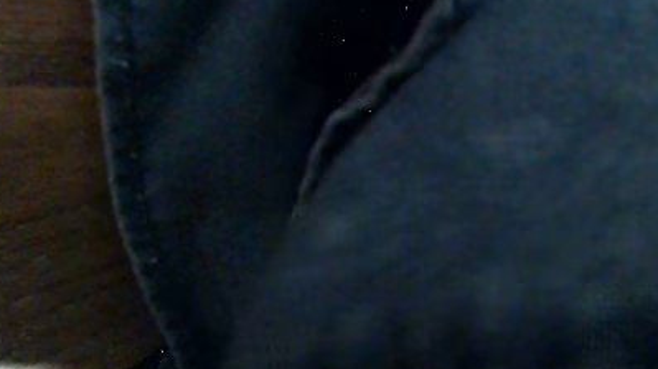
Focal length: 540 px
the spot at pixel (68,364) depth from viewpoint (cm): 7
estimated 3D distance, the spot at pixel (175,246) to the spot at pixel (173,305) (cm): 1
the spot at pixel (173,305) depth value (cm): 8
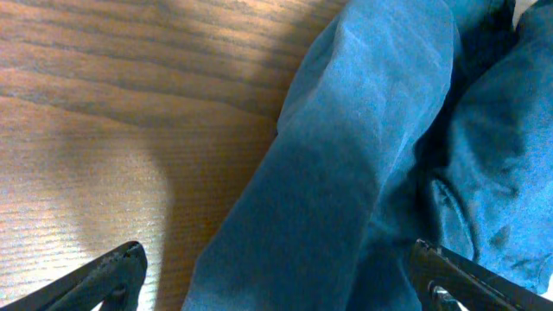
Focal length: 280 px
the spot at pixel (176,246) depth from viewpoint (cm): 16
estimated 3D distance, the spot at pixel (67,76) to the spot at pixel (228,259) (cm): 13
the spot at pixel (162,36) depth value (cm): 16
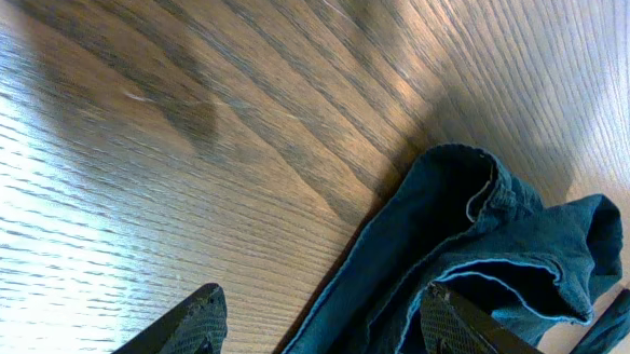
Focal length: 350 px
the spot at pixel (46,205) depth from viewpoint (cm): 10
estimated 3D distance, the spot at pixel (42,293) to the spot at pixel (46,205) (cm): 3
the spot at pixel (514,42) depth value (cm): 18
